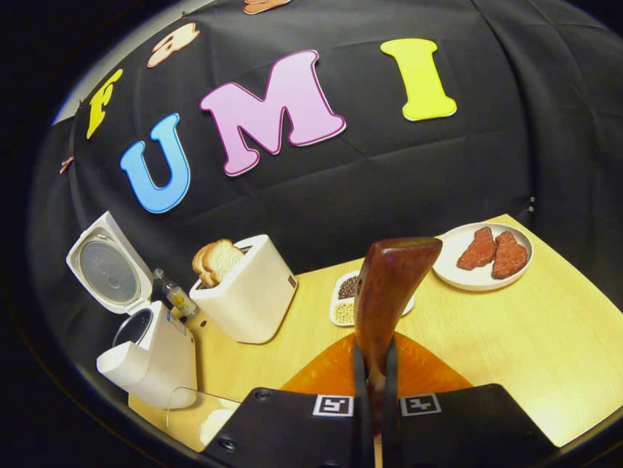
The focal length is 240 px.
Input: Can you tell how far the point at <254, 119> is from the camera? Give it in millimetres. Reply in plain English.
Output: The depth of the point at <254, 119> is 550 millimetres.
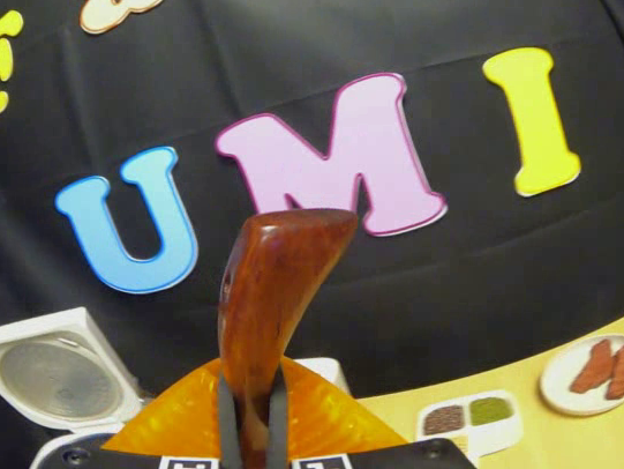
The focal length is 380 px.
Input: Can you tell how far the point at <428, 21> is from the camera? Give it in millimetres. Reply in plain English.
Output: The depth of the point at <428, 21> is 573 millimetres.
